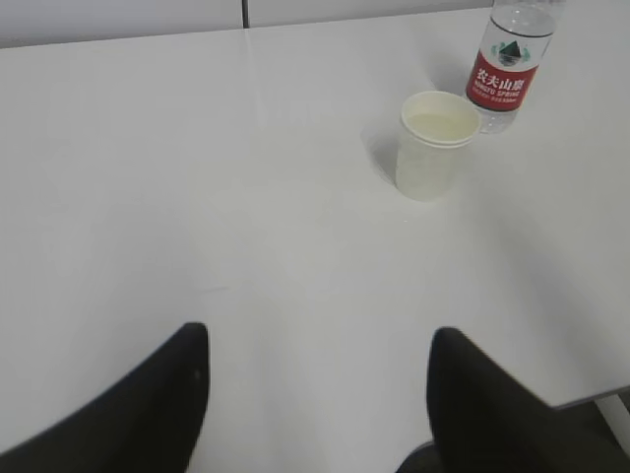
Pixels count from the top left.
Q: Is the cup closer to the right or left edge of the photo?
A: right
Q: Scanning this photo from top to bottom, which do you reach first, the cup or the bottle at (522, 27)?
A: the bottle
